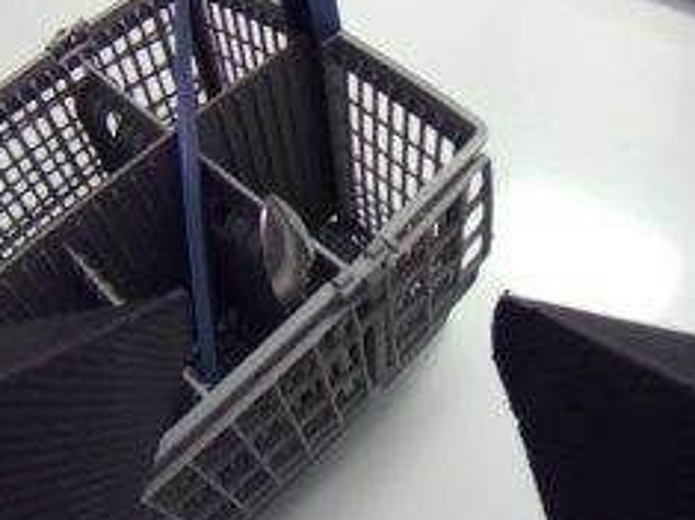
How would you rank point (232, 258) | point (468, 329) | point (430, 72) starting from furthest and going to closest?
point (430, 72) → point (468, 329) → point (232, 258)

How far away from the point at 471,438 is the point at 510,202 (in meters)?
0.12

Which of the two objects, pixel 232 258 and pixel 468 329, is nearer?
pixel 232 258

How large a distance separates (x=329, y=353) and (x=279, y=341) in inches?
1.05

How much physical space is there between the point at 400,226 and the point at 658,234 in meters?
0.19

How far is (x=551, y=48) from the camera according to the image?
0.37 metres

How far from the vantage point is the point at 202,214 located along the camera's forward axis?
0.22 m

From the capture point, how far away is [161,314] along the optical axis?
92 millimetres

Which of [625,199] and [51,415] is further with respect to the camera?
[625,199]

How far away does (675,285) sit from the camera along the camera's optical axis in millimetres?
287

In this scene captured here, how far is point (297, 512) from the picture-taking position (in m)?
0.25

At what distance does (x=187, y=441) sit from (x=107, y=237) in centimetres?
7.7

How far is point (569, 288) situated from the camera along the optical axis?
0.29 meters

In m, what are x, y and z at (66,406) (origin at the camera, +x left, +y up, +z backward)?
(0.029, -0.016, -0.065)

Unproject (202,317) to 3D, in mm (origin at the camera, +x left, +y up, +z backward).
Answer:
(49, -21, -226)

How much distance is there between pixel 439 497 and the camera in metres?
0.25

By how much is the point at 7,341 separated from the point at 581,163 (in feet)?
1.02

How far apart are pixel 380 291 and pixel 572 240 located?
0.510 ft

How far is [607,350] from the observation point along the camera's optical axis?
7.2 centimetres

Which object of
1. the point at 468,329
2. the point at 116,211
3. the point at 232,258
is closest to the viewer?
the point at 116,211

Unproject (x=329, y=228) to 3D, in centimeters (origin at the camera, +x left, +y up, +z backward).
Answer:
(0.8, 1.4, -30.3)

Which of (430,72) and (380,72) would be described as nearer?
(380,72)

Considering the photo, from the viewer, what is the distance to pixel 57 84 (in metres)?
0.23
